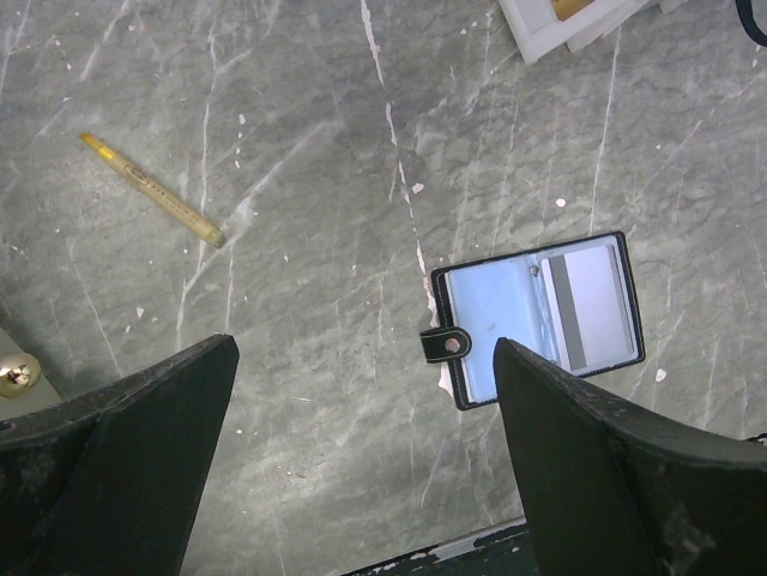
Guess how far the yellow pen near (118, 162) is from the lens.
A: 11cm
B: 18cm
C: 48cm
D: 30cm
D: 30cm
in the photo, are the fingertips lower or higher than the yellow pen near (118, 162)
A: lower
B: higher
A: lower
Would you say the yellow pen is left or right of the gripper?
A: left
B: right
A: left
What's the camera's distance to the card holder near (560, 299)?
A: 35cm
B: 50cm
A: 35cm
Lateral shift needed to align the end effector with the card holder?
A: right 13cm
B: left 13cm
A: right 13cm
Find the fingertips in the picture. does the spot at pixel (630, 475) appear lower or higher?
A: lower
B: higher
A: lower
